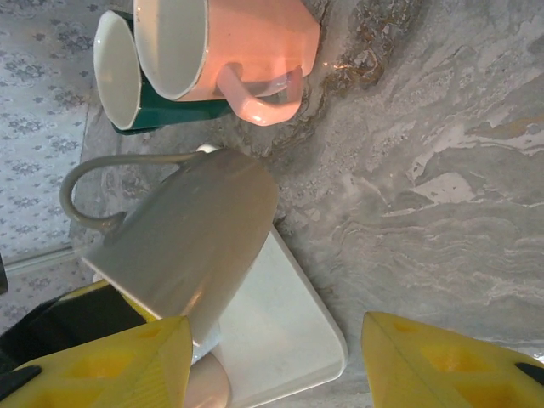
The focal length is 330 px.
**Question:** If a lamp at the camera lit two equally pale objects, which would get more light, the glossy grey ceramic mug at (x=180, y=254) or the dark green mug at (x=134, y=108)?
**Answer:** the glossy grey ceramic mug

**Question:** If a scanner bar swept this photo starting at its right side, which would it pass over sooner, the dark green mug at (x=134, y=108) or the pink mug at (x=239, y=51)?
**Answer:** the pink mug

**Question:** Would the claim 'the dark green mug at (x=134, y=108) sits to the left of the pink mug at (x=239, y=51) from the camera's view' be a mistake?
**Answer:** no

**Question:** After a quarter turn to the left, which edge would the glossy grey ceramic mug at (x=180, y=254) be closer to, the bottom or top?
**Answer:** bottom

